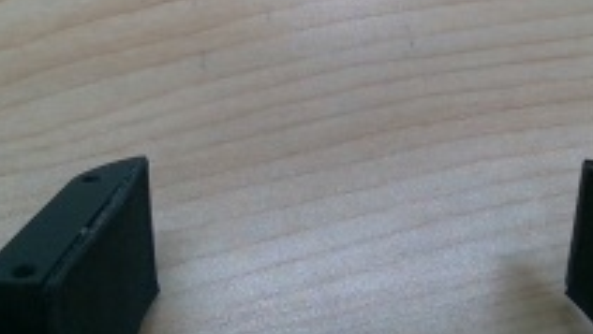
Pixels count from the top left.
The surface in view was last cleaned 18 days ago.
1. Depth of the spot at pixel (422, 124) from the viewer?
13.0 cm.
2. For the log: distance between the table at pixel (347, 7) and the spot at pixel (341, 79)?
2.2 cm.
3. What's the distance from my viewpoint to the spot at pixel (341, 79)?
13.5 cm.
4. Depth estimate for the table at pixel (347, 7), please.
14.6 cm.
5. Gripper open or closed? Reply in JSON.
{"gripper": "open"}
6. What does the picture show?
Two black gripper fingers are spread apart over a bare, light wooden surface with wavy grain.
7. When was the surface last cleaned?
18 days ago
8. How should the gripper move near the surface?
Approach it gently and avoid dragging the fingertips so it doesn't get scratched.
